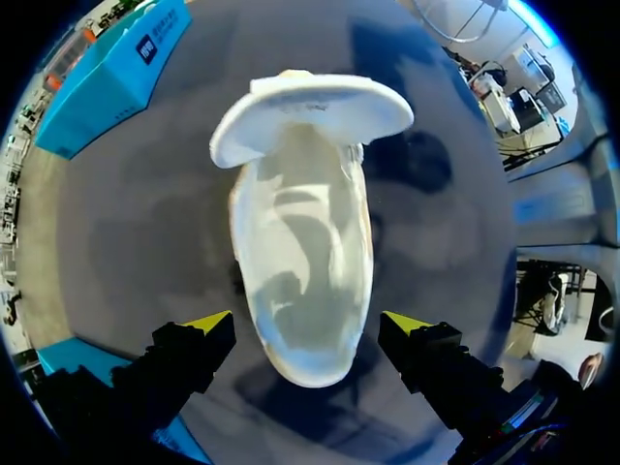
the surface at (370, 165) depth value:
0.223 meters
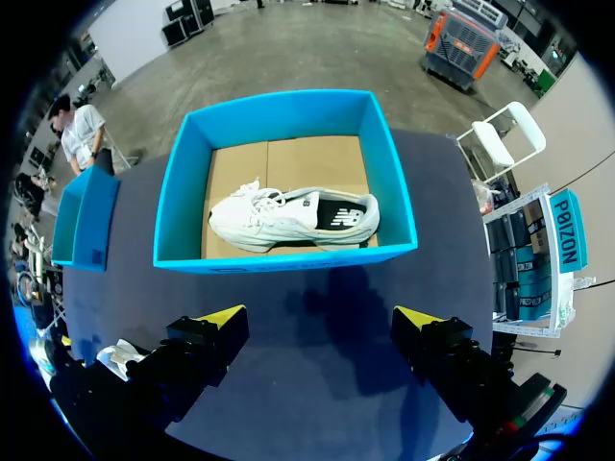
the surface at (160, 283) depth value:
0.344 meters
